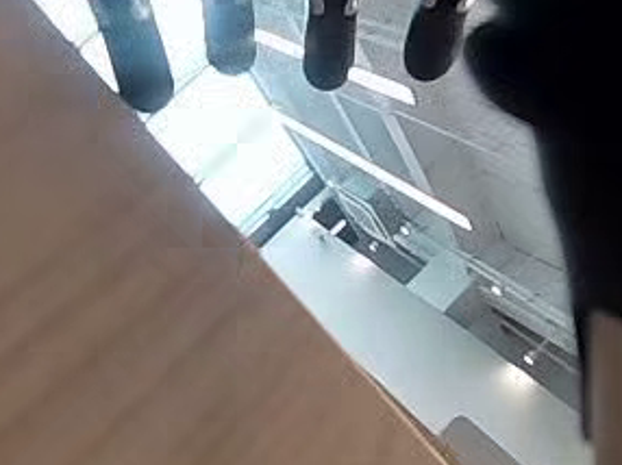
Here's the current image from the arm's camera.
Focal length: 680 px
point (122, 172) rearward offset from point (553, 157) (cm):
5.5
farther of point (596, 246) and point (61, 51):
point (61, 51)
lens-to-point (520, 83) distance (cm):
6.3
lens-to-point (22, 5) distance (cm):
11.3
range to point (235, 42) (cm):
18.2
distance from point (553, 157) to point (520, 83) (cm):
0.8
